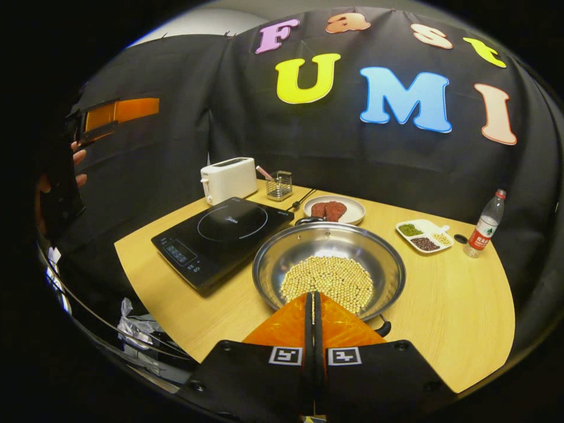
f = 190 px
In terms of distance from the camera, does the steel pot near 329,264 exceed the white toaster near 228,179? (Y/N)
N

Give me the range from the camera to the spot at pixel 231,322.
26.3 cm

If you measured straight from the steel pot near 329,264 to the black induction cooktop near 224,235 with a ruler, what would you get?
25.2 cm

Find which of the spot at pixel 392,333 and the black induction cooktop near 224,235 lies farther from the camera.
the black induction cooktop near 224,235

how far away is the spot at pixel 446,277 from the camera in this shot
28.5 cm

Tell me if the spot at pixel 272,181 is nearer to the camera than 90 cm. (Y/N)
Y

